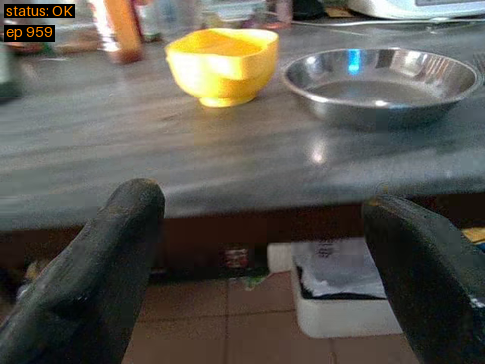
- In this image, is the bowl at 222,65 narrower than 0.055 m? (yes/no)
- No.
